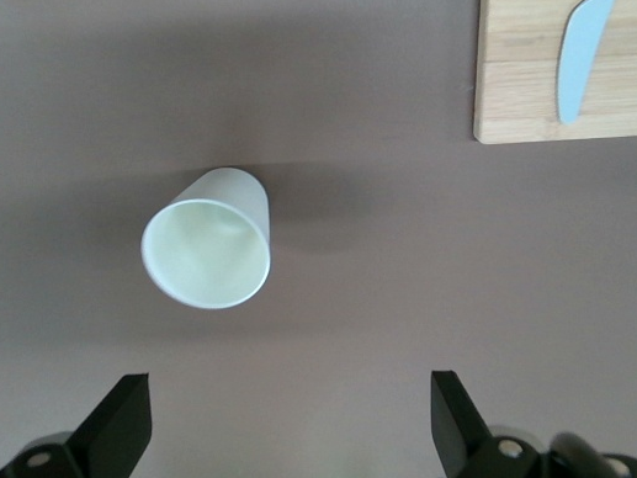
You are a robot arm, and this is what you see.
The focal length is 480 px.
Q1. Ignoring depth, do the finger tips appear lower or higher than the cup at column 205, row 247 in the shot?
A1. lower

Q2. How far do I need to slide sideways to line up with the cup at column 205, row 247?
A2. left: 2.7 in

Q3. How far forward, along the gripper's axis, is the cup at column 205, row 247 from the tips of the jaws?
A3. 6.9 in

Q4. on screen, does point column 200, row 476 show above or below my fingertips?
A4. below

